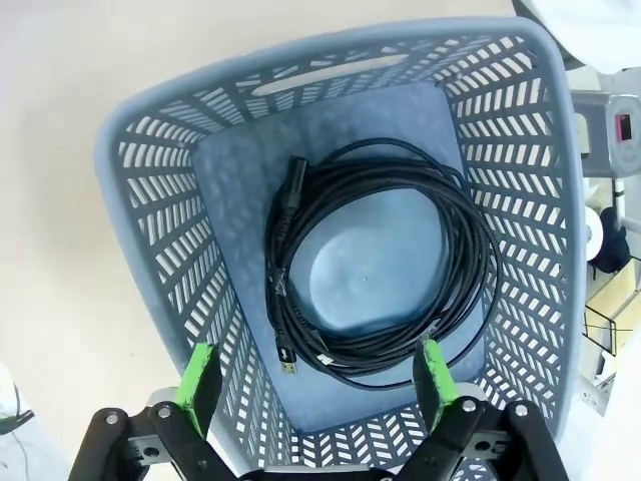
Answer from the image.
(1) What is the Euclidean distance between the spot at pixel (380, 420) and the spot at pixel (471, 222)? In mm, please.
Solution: roughly 198 mm
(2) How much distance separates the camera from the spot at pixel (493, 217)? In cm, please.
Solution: roughly 25.0 cm
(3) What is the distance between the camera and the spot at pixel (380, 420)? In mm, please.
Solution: roughly 313 mm
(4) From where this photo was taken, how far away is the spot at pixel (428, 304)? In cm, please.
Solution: roughly 30.0 cm
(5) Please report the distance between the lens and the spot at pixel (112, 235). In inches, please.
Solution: roughly 10.1 in
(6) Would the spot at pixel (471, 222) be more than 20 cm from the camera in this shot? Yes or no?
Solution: yes
